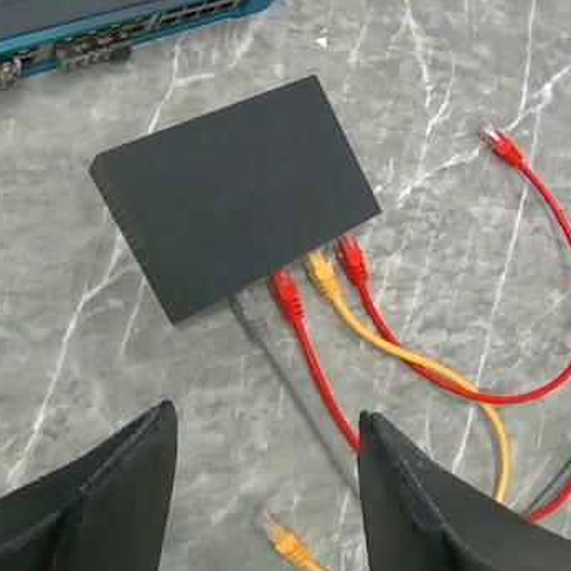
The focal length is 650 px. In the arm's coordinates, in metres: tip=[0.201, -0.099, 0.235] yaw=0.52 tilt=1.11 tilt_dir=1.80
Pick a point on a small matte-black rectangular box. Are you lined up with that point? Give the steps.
Small matte-black rectangular box: pixel (230, 193)
Spot straight below the gripper: (70, 432)
Error right in the image ≈ 0.076 m
Error up in the image ≈ 0.140 m
Image right, in the arm's axes = (cos(yaw), sin(yaw)) = (cos(0.52), sin(0.52)) = (0.868, 0.497)
Image up, in the arm's axes = (-sin(yaw), cos(yaw)) = (-0.497, 0.868)
Move = error right × image right + error up × image up = 0.076 × (0.868, 0.497) + 0.140 × (-0.497, 0.868) = (-0.004, 0.159) m
New position = tip + move = (0.201, -0.099) + (-0.004, 0.159) = (0.197, 0.060) m
Length of the move = √((-0.004)² + 0.159²) = 0.159 m
Lined up (within 0.02 m)? 0.159 ≥ 0.02, so no
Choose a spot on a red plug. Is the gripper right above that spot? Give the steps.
Red plug: pixel (350, 258)
Spot straight below the gripper: (70, 432)
Error right in the image ≈ 0.168 m
Error up in the image ≈ 0.118 m
Image right, in the arm's axes = (cos(yaw), sin(yaw)) = (cos(0.52), sin(0.52)) = (0.868, 0.497)
Image up, in the arm's axes = (-sin(yaw), cos(yaw)) = (-0.497, 0.868)
Move = error right × image right + error up × image up = 0.168 × (0.868, 0.497) + 0.118 × (-0.497, 0.868) = (0.087, 0.186) m
New position = tip + move = (0.201, -0.099) + (0.087, 0.186) = (0.288, 0.087) m
Length of the move = √(0.087² + 0.186²) = 0.205 m
Lined up (within 0.02 m)? 0.205 ≥ 0.02, so no
